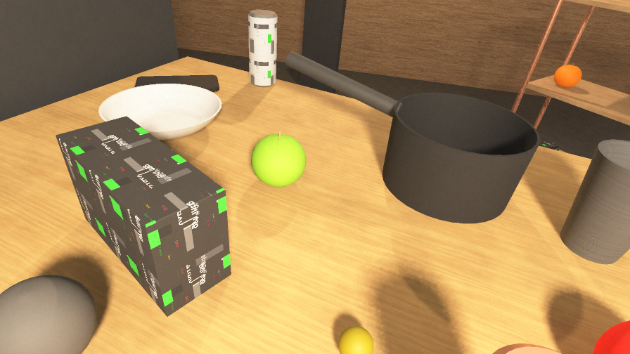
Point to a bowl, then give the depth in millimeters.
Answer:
(164, 109), 602 millimeters

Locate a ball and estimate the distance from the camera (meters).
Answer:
(355, 341), 0.273 meters

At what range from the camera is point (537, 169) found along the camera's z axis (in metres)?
0.55

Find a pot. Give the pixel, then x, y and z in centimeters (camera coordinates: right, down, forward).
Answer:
(439, 166), at (13.5, -1.1, 40.3)

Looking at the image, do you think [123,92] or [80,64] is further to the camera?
[80,64]

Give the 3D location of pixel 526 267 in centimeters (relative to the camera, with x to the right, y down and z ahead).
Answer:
(22.1, 9.5, 38.5)

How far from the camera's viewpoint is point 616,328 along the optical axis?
0.27 meters

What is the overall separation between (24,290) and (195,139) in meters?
0.33

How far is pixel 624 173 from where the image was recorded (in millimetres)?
342

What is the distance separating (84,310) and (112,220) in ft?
0.25

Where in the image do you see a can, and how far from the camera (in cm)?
[262,47], 68.2 cm

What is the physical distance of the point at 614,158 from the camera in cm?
40.0

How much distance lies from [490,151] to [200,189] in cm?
41.2

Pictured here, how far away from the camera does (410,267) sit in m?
0.37

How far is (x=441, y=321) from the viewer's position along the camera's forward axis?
324 millimetres

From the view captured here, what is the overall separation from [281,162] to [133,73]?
0.53m

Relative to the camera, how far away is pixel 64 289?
250 mm

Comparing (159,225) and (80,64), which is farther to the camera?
(80,64)

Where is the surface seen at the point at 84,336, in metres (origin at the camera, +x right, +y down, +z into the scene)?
(-0.157, 0.109, 0.252)

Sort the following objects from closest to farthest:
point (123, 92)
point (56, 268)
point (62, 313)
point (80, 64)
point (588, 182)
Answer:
point (62, 313) → point (56, 268) → point (588, 182) → point (123, 92) → point (80, 64)

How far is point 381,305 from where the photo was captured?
333 millimetres
